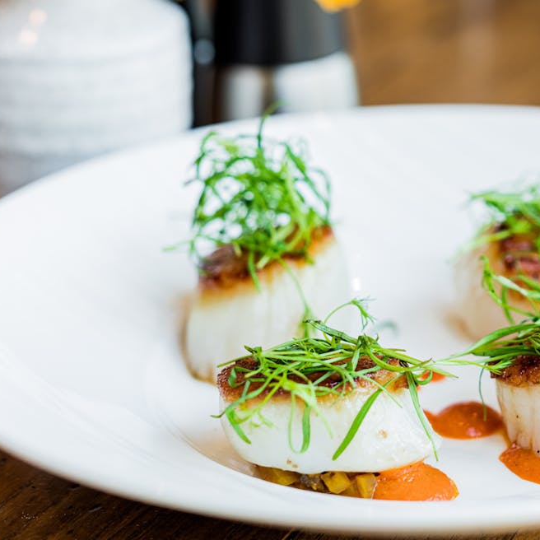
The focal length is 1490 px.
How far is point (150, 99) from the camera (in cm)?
44.4
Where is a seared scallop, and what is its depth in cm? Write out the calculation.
Location: (326, 424)
Edge pixels: (223, 417), (433, 431)
Size in pixels = sqrt((433 - 223)^2 + (431 - 417)^2) = 210 px
Real size ≈ 4.4 cm
Distance = focal length * real size / size in pixels = 1490 * 4.4 / 210 = 31.2 cm
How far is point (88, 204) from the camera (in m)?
0.398
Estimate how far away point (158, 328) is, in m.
0.378
